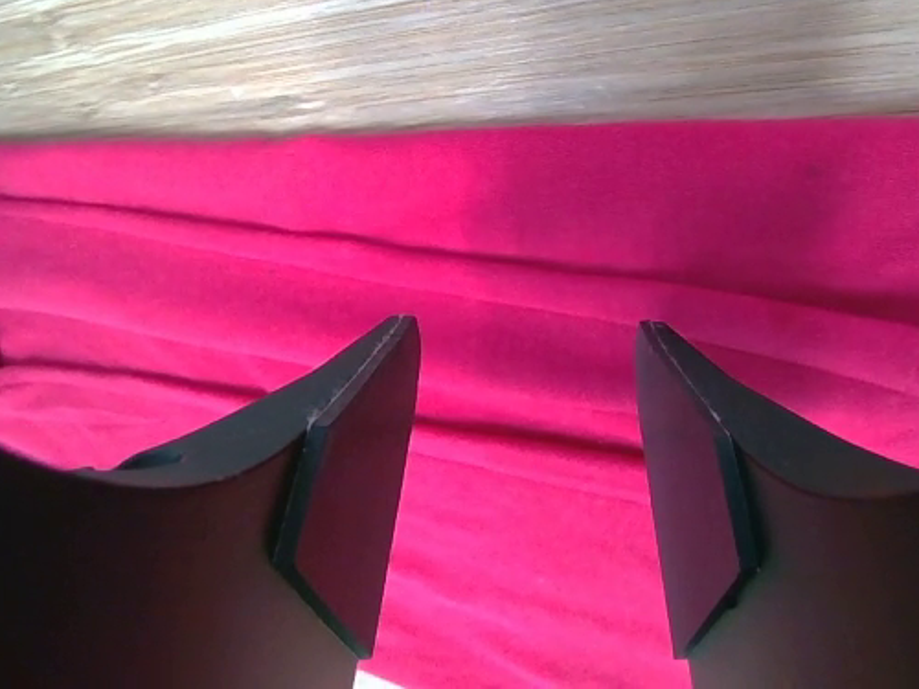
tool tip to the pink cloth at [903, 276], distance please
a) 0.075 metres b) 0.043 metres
a
